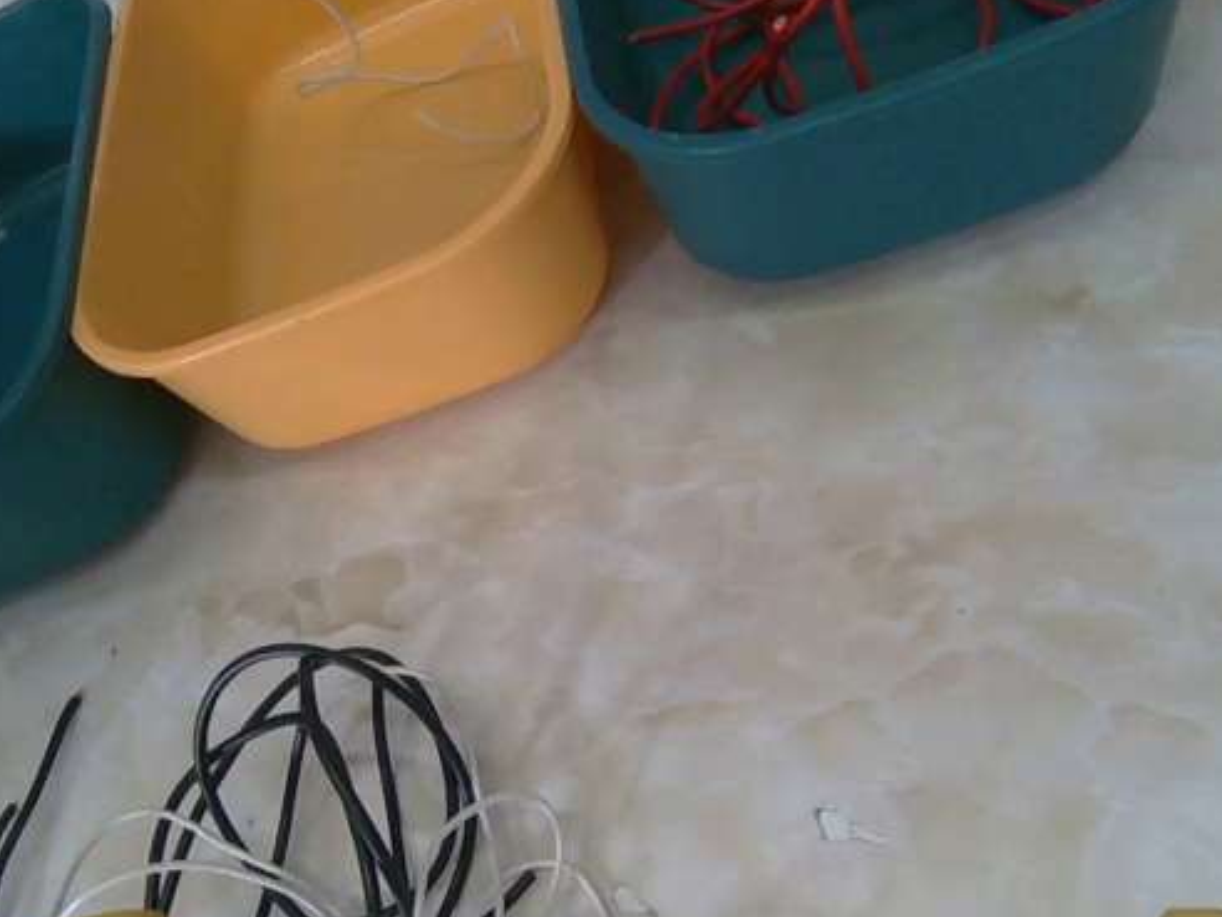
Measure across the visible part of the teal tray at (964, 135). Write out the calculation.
Actual span ≈ 14.0 cm
Opposite edges: (602, 132), (1133, 132)
Span in the image = 1133 − 602 = 531 px
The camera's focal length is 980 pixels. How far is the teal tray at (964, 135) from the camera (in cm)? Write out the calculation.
Distance from the camera = focal length × actual span ÷ span in the image = 980 × 14.0 ÷ 531 = 25.8 cm
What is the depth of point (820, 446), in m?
0.266
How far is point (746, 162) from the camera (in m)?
0.234
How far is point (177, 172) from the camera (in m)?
0.351
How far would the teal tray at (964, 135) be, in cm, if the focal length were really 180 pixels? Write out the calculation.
Distance from the camera = focal length × actual span ÷ span in the image = 180 × 14.0 ÷ 531 = 4.7 cm
